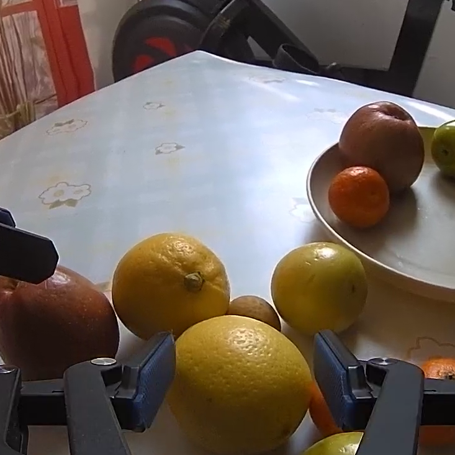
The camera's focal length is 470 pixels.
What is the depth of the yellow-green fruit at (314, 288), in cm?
22.5
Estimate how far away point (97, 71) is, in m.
1.25
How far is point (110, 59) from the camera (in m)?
1.28
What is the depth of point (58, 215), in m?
0.34
